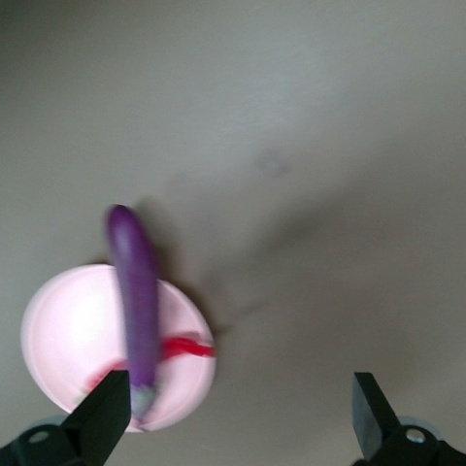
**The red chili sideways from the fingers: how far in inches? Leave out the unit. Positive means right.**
-2.9

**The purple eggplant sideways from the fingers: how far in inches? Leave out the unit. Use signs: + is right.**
-4.4

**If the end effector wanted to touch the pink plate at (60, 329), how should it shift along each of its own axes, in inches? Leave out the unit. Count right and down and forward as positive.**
-8.5, 2.4, 9.4

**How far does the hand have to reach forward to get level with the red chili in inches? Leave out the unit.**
8.9

